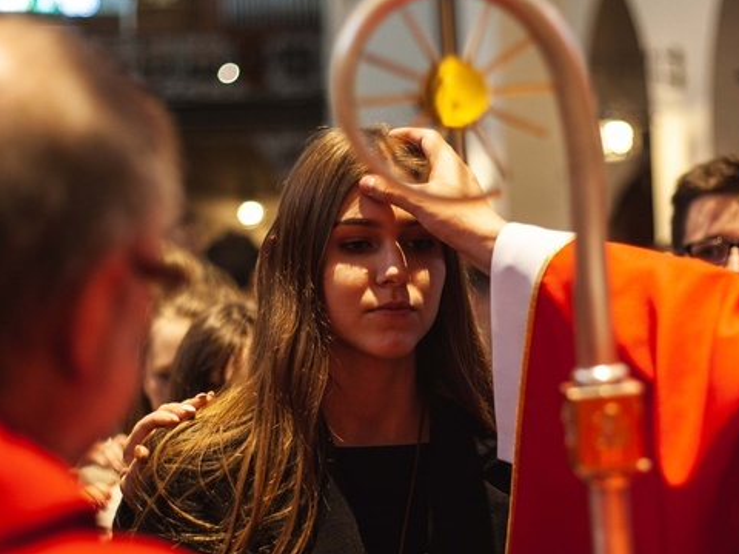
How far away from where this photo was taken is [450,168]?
259 cm

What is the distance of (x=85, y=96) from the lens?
128cm

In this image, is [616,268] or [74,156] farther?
[616,268]

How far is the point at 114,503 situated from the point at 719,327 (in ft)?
6.38

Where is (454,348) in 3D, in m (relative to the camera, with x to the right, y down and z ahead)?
(0.17, 0.14, 3.03)

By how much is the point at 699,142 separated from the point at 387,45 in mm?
5877

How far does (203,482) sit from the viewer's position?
9.12ft

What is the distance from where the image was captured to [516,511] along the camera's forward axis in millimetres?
2307

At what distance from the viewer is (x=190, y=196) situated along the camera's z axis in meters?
19.0

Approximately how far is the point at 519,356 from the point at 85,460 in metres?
1.73

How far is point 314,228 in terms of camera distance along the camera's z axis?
9.54 feet

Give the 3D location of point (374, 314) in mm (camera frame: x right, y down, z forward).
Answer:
(10, 71, 2847)

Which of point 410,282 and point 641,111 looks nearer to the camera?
point 410,282

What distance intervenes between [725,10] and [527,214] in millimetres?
2633

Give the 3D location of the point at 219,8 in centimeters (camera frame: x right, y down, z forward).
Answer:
(-176, -316, 1797)

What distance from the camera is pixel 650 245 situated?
10.7 m

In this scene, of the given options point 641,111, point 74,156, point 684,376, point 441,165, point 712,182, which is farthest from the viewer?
point 641,111

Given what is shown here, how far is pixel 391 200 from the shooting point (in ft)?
9.09

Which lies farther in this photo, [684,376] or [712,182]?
[712,182]

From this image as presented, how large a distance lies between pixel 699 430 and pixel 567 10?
9561 millimetres

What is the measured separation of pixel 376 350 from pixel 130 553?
1.56m

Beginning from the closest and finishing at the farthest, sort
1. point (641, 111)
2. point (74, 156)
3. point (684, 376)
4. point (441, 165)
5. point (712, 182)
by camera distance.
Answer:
point (74, 156), point (684, 376), point (441, 165), point (712, 182), point (641, 111)

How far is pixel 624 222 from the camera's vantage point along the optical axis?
10.8m
